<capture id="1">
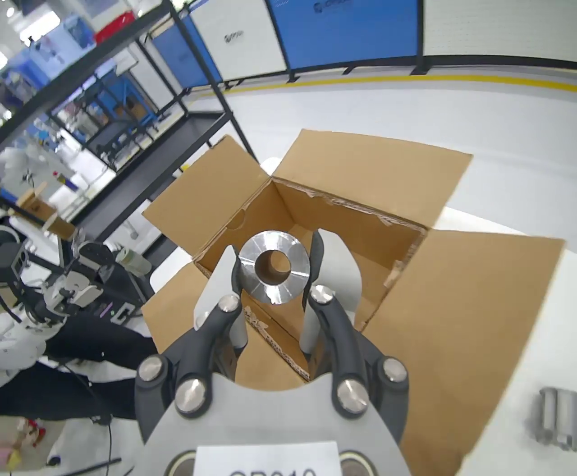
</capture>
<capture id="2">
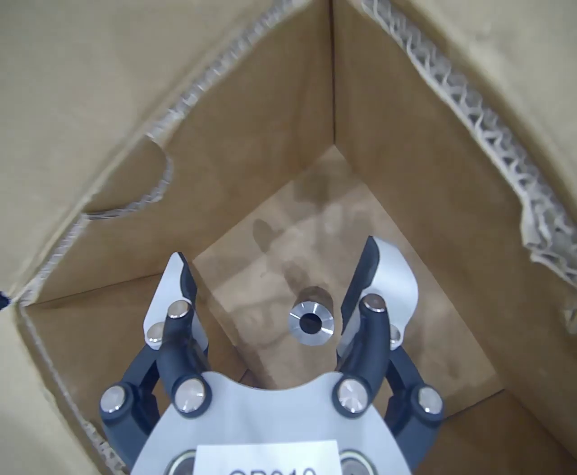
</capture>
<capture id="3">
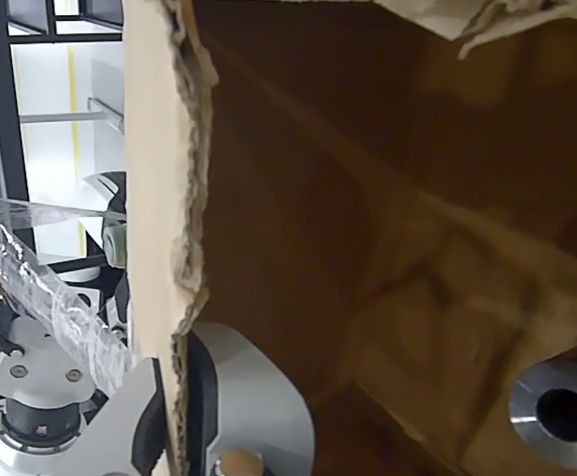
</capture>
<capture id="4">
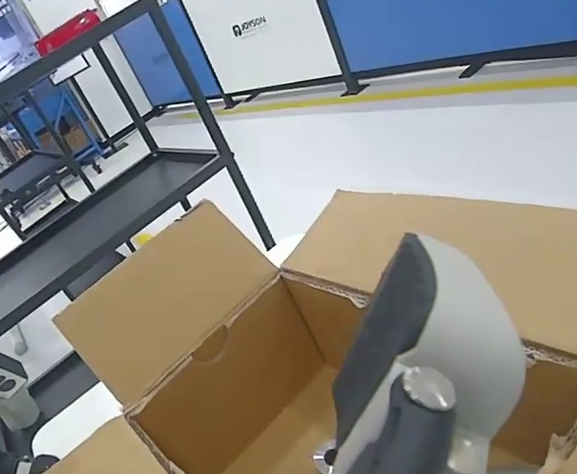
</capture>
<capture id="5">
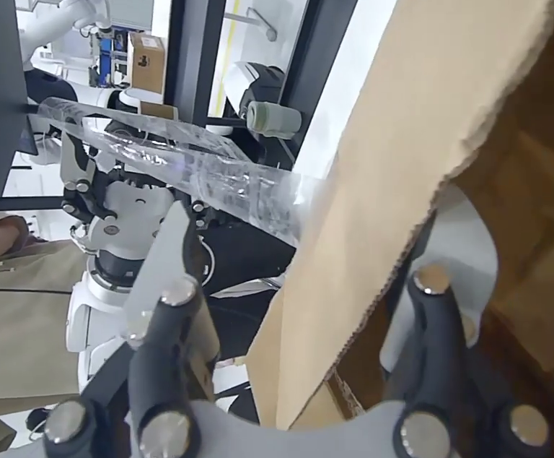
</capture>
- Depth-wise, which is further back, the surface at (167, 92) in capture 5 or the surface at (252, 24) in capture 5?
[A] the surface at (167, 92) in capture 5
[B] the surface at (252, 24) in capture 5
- B
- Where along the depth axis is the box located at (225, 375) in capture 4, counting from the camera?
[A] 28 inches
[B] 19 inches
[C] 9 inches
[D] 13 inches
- B
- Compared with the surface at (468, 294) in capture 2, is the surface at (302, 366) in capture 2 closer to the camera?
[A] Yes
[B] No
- B
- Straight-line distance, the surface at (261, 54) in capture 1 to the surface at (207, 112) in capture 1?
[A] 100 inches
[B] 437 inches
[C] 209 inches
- A
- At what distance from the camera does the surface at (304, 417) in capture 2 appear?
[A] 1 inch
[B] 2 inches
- B
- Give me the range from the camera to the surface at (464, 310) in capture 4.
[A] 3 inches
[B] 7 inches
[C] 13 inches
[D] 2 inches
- A
